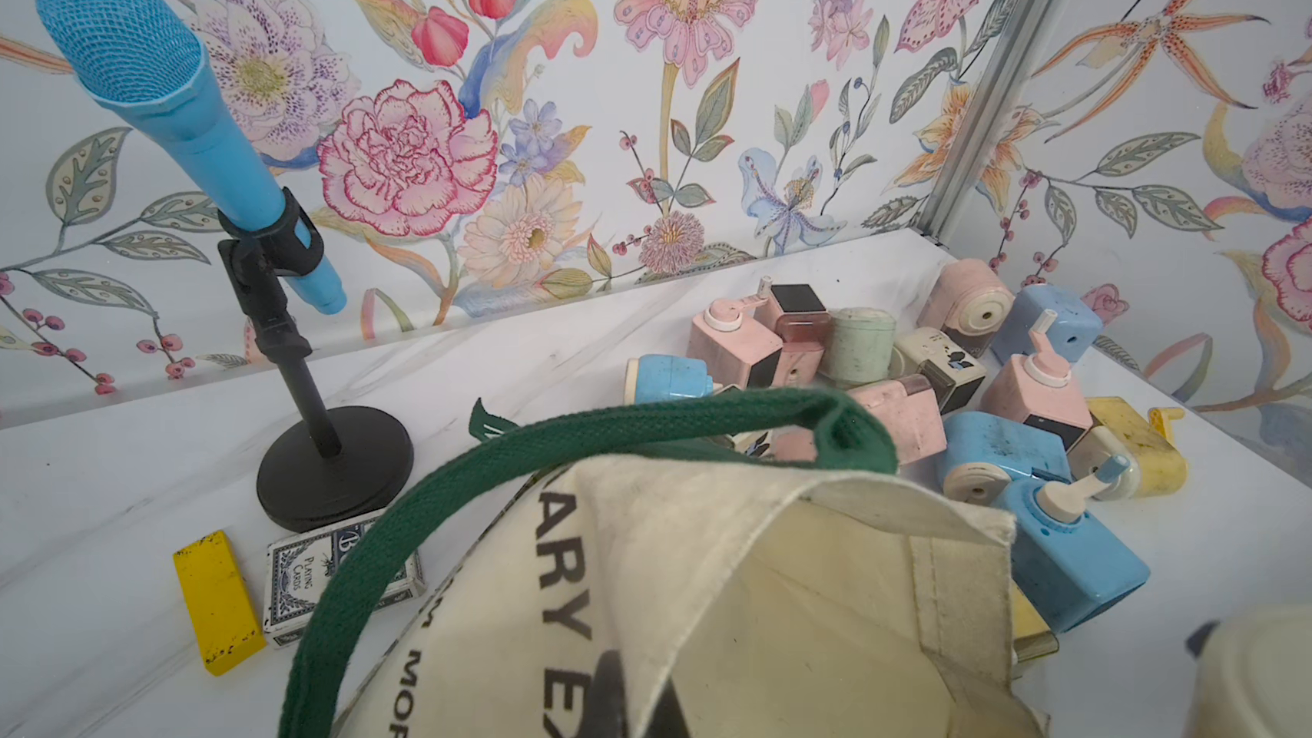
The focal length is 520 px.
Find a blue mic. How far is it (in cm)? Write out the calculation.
Pixel: (137, 57)
Endpoints: (132, 125), (208, 57)
Apparent size = √((208 − 132)² + (125 − 57)²) = 102 px
Real size ≈ 4.2 cm
Depth = focal length × real size / apparent size = 520 × 4.2 / 102 = 21.4 cm
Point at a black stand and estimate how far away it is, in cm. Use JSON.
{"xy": [337, 467], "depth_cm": 39.6}
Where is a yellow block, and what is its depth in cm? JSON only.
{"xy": [230, 633], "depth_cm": 31.7}
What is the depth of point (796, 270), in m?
0.675
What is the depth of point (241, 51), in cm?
37.6
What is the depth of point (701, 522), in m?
0.091
